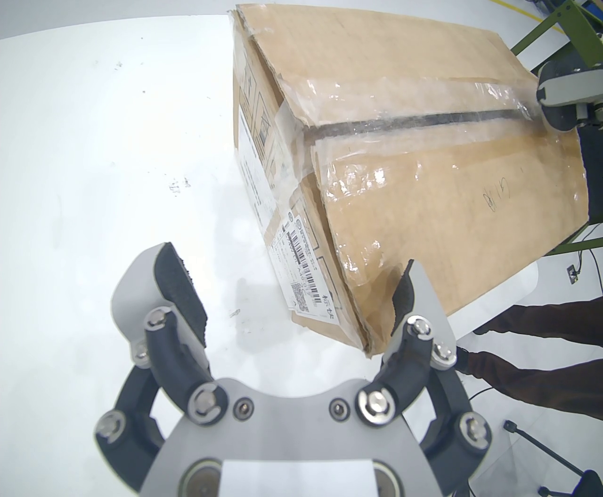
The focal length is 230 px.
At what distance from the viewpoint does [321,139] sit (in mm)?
119

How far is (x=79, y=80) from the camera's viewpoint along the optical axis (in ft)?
0.849

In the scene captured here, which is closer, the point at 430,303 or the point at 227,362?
the point at 430,303

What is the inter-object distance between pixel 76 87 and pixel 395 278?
0.422 meters

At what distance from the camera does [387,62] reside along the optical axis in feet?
0.507

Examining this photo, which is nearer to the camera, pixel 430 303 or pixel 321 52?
pixel 430 303

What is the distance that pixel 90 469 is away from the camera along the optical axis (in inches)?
7.60

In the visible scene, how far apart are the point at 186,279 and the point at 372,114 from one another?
13.8cm

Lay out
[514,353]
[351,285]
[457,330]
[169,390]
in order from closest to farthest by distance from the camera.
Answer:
[169,390]
[351,285]
[457,330]
[514,353]

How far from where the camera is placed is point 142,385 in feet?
0.245

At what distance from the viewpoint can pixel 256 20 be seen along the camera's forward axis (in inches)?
5.32

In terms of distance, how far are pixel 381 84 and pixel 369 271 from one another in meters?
0.120

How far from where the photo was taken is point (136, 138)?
0.873 feet

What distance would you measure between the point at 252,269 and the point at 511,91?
317mm

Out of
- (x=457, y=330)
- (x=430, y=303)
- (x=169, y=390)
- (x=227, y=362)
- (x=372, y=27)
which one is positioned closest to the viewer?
(x=169, y=390)

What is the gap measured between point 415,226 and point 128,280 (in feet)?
0.502

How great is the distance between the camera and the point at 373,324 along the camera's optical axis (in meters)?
0.125

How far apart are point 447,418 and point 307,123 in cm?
13.5

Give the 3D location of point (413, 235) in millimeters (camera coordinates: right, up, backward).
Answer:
(73, 10, -136)

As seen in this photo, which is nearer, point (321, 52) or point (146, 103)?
point (321, 52)

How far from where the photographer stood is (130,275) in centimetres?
9.1

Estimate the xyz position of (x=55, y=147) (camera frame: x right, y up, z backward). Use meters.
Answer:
(-0.277, 0.121, -0.239)

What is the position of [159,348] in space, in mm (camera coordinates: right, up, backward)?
(-45, -33, -73)
